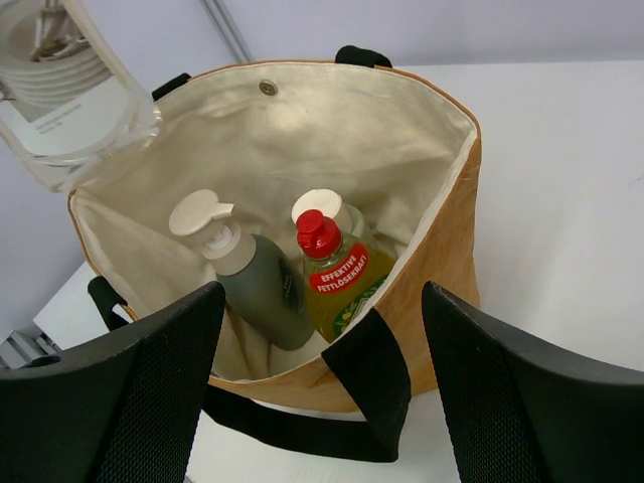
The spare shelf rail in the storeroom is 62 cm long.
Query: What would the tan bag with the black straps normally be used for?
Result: holding and carrying things
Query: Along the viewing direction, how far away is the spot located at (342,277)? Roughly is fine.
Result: roughly 274 millimeters
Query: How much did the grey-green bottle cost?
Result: The photo doesn't show a price, so I can't tell what it cost.
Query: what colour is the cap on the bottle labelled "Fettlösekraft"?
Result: red
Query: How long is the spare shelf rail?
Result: The spare shelf rail is 62 cm long.
